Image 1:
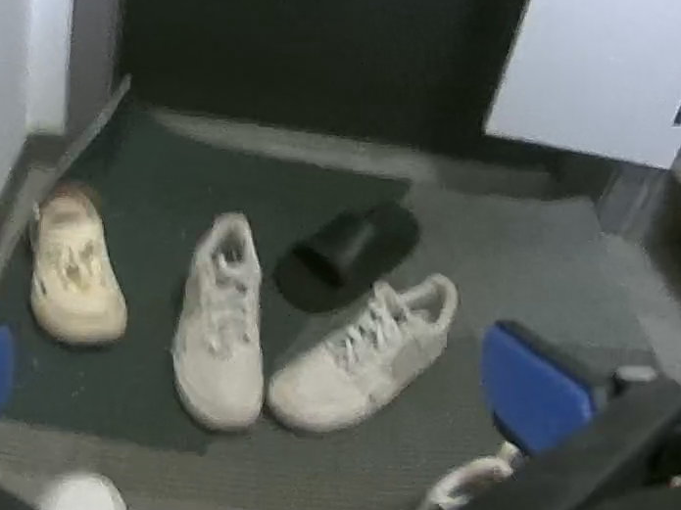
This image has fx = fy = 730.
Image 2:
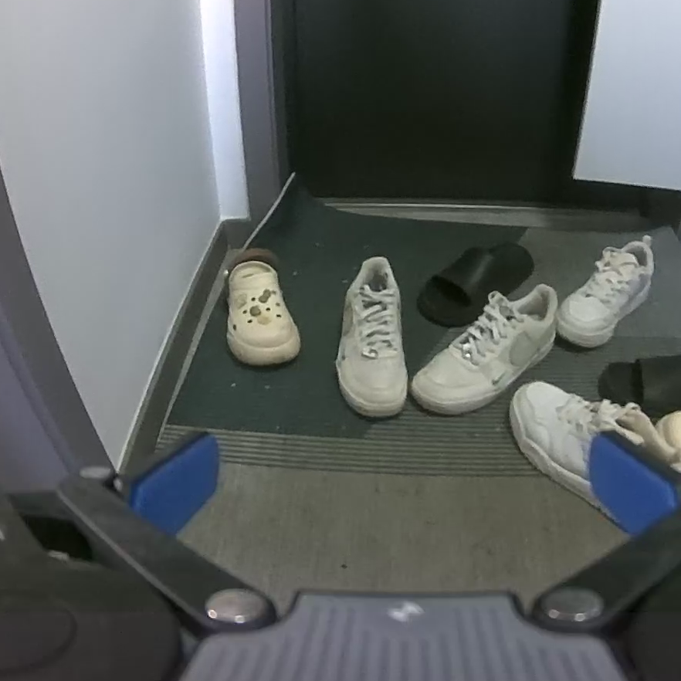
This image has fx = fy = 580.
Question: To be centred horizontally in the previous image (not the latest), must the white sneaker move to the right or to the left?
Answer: right

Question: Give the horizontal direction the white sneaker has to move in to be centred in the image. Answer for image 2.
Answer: left

